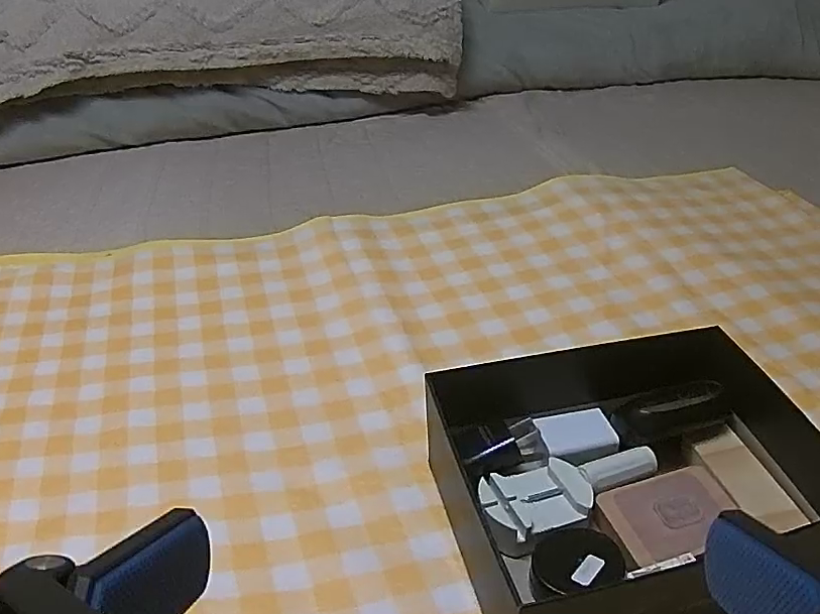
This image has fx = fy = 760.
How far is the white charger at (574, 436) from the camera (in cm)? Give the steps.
Real span ≈ 4.4 cm
Edge pixels: (543, 442), (614, 429)
Apparent span = sqrt((614 - 543)^2 + (442 - 429)^2) = 72 px
Depth = focal length * real span / apparent span = 760 * 4.4 / 72 = 46.4 cm
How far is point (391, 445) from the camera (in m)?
0.47
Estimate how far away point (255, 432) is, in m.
0.47
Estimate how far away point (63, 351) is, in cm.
52.3
